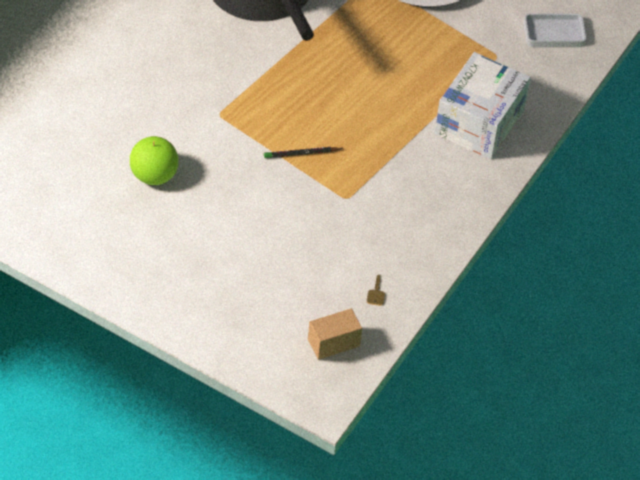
### What is the depth value of the tray at (554, 30)? Tell me briefly.
The camera is separated from the tray at (554, 30) by 3.81m.

### Which one is more distant from the lens: the surface at (302, 454) or the surface at (341, 346)? Answer in a sentence.
For the surface at (302, 454) versus the surface at (341, 346), the deeper object is the surface at (302, 454).

### How far is the pencil at (300, 152) from me, looking through this camera? Answer in a sentence.
In camera coordinates, the pencil at (300, 152) has a depth of 3.59m.

### Of the two, the box at (334, 333) and the surface at (123, 472), which one is farther back? Answer in a sentence.
Seen from the camera, of the box at (334, 333) and the surface at (123, 472) the further one is the surface at (123, 472).

### From the pencil at (300, 152), how far is the tray at (554, 30)? Answer in a sentence.
distance from the pencil at (300, 152) to the tray at (554, 30) is roughly 0.55m

### In this picture, how far from the camera is the surface at (329, 342)? Answer in a sentence.
The surface at (329, 342) has a depth from the camera of 3.32m.

### How far off is the surface at (369, 95) from whoever took this picture? Tell me briefly.
Measured from the camera, the surface at (369, 95) is 3.69m away.

